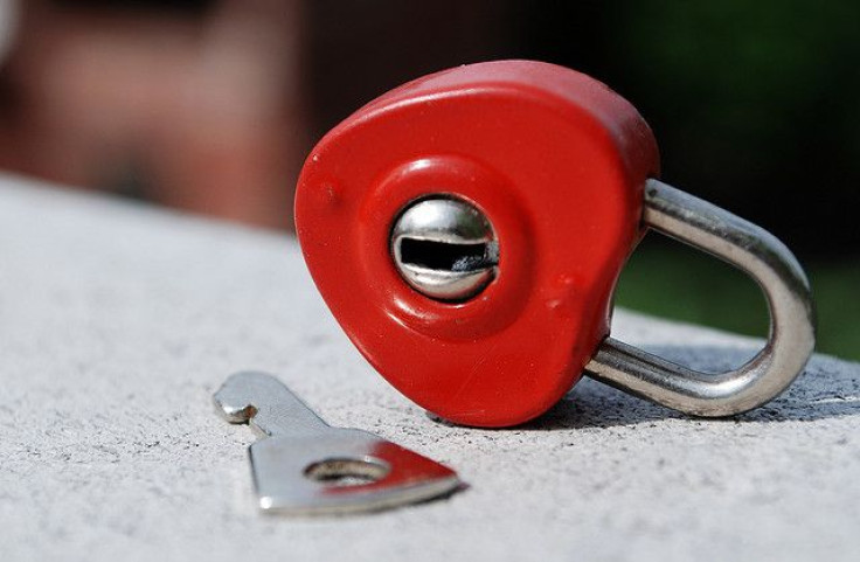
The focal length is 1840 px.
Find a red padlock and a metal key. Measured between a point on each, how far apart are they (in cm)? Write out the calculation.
Red padlock: at (517, 247), depth ≈ 15.8 cm
Metal key: at (321, 456), depth ≈ 15.6 cm
Difference across the image ≈ 2.4 cm
Depth difference = 15.8 − 15.6 = 0.2 cm
Total distance = √(difference across the image² + depth difference²) = √(2.4² + 0.2²) = 2.4 cm
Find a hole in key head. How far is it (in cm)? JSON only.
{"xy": [347, 471], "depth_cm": 15.6}
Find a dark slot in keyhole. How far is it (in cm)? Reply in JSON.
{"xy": [446, 255], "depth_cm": 16.2}
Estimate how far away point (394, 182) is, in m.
0.16
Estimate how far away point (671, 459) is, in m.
0.16
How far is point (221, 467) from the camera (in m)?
0.16
